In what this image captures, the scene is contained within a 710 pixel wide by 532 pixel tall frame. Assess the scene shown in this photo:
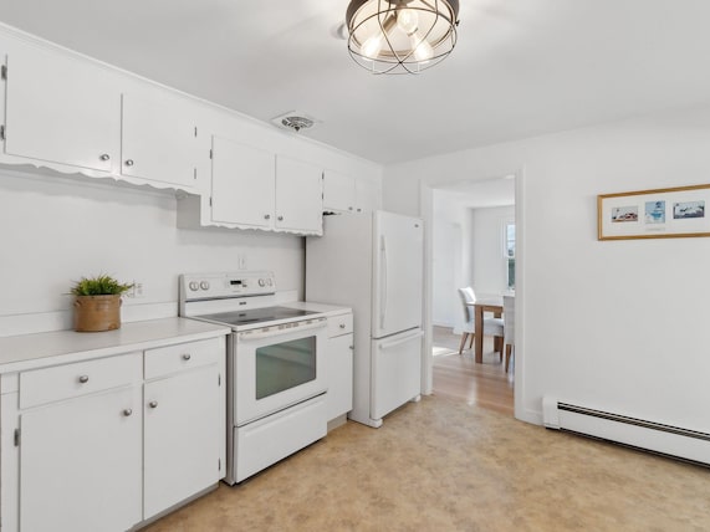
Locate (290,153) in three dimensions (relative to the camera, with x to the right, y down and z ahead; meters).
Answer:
(-0.51, -0.89, 2.94)

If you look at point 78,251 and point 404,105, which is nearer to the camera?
point 78,251

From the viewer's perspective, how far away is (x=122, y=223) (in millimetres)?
2184

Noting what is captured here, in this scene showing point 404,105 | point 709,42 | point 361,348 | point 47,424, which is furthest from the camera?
point 361,348

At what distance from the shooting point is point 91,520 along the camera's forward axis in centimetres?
155

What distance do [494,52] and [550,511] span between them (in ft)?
7.70

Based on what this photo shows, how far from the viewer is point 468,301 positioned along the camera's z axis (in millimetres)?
5102

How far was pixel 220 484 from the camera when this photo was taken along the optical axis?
215cm

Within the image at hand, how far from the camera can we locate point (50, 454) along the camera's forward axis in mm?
1444

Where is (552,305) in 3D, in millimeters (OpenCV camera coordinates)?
(1561, 309, 2989)

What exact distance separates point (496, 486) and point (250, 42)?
270cm

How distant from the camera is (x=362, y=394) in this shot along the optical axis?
3024mm

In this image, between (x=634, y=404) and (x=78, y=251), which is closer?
(x=78, y=251)

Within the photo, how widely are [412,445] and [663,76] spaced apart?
2713mm

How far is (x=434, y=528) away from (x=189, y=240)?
221cm

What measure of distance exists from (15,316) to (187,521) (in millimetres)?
1317

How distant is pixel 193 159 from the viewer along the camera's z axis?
227 cm

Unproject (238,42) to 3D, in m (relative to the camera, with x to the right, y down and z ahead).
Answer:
(-0.54, -1.04, 1.72)

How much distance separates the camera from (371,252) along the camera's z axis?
2945 millimetres

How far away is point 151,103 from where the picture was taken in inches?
81.0

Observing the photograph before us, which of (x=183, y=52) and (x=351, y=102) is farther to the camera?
(x=351, y=102)

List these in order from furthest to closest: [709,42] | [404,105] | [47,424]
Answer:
[404,105] → [709,42] → [47,424]

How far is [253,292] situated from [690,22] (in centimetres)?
284
